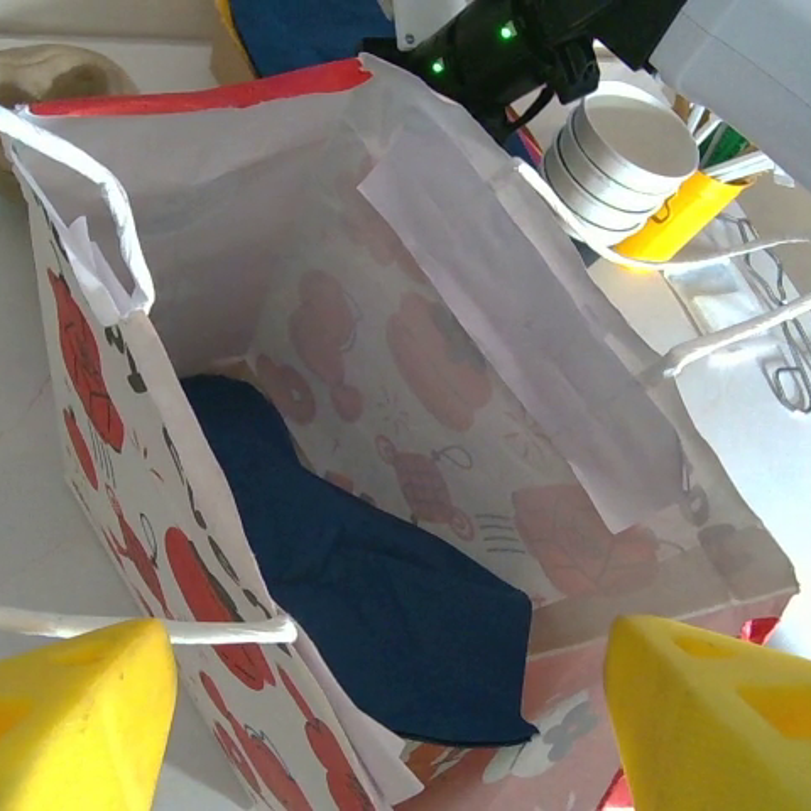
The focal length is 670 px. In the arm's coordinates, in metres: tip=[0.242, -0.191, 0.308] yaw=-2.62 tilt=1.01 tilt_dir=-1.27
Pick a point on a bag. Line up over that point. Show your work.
Bag: pixel (345, 244)
Where the gripper would land: (309, 691)
Gap right in the picture ≈ 0.020 m
Gap up in the picture ≈ 0.179 m
Picture right, in the arm's axes = (cos(yaw), sin(yaw)) = (cos(-2.62), sin(-2.62)) = (-0.867, -0.498)
Picture up, in the arm's axes = (-sin(yaw), cos(yaw)) = (0.498, -0.867)
Move = gap right × picture right + gap up × picture up = 0.020 × (-0.867, -0.498) + 0.179 × (0.498, -0.867) = (0.072, -0.165) m
New position = tip + move = (0.242, -0.191) + (0.072, -0.165) = (0.314, -0.356) m
Length of the move = √(0.072² + (-0.165)²) = 0.180 m
Lined up before the move (within 0.02 m)? 0.180 ≥ 0.02, so no
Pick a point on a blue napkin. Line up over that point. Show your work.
Blue napkin: pixel (419, 632)
Where the gripper would land: (309, 691)
Gap right in the picture ≈ 0.058 m
Gap up in the picture ≈ 0.030 m
Picture right, in the arm's axes = (cos(yaw), sin(yaw)) = (cos(-2.62), sin(-2.62)) = (-0.867, -0.498)
Picture up, in the arm's axes = (-sin(yaw), cos(yaw)) = (0.498, -0.867)
Move = gap right × picture right + gap up × picture up = 0.058 × (-0.867, -0.498) + 0.030 × (0.498, -0.867) = (-0.035, -0.055) m
New position = tip + move = (0.242, -0.191) + (-0.035, -0.055) = (0.207, -0.246) m
Length of the move = √((-0.035)² + (-0.055)²) = 0.065 m
Lined up before the move (within 0.02 m)? 0.065 ≥ 0.02, so no
